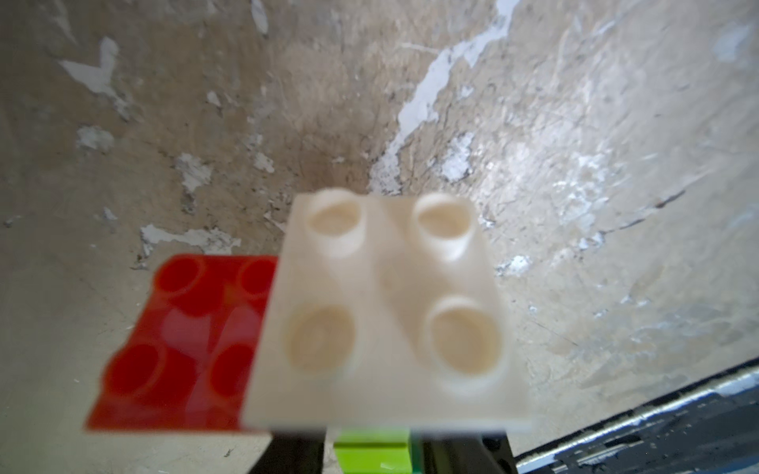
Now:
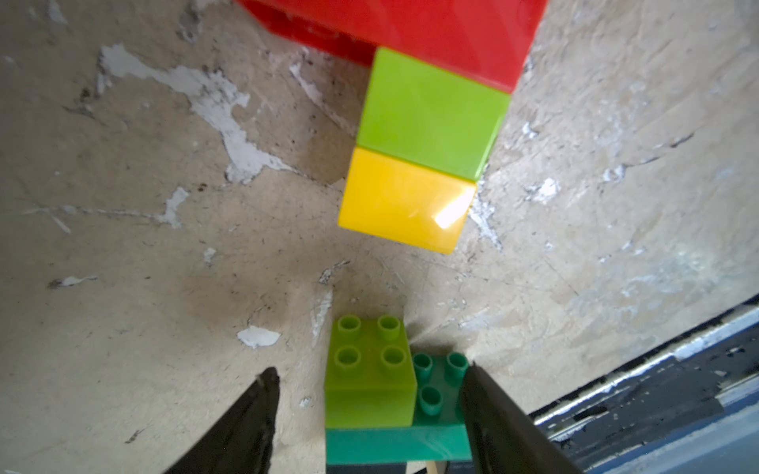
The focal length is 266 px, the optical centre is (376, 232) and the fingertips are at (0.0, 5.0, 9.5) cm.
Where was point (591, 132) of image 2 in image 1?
[554, 211]
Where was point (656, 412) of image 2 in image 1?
[705, 442]
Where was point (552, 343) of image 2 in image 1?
[560, 386]
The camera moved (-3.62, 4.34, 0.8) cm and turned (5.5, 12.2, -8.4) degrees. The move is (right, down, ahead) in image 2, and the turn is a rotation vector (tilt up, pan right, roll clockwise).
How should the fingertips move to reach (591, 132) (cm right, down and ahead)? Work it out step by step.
In image 1: (554, 211)
Lens distortion: small
Without the rotation = (554, 211) rotated by (-5.5, -12.2, 8.4) degrees = (481, 257)
Shift in y = 257 − 132 = 125 px
Pixels from centre = 257 − 232 = 25 px
Depth = (focal length × move down − pixels from centre × move ahead) ÷ shift = (266 × 4.34 − 25 × 0.8) ÷ 125 = (1154.44 − 20) ÷ 125 = 1134.44 ÷ 125 = 9.1 cm
Right of the camera ≈ 7.3 cm
Down from the camera ≈ -3.2 cm
From the fingertips = (right, down, depth) − fingertips = (7.3, -3.2, 9.1) − (0.0, 5.0, 9.5) = (7.3, -8.2, -0.4) cm
If I closed now, would that point be between the fingertips? no
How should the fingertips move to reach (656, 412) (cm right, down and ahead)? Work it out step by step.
In image 1: (705, 442)
Lens distortion: small
Without the rotation = (705, 442) rotated by (-5.5, -12.2, 8.4) degrees = (580, 477)
Shift in x = 580 − 656 = -76 px
Pixels from centre = 580 − 376 = 204 px
Depth = (focal length × move right − pixels from centre × move ahead) ÷ shift = (266 × (-3.62) − 204 × 0.8) ÷ (-76) = (-962.92 − 163.2) ÷ (-76) = -1126.12 ÷ (-76) = 14.8 cm
Right of the camera ≈ 15.6 cm
Down from the camera ≈ 9.4 cm
From the fingertips = (right, down, depth) − fingertips = (15.6, 9.4, 14.8) − (0.0, 5.0, 9.5) = (15.6, 4.4, 5.3) cm
If I closed now, would that point be between the fingertips? no
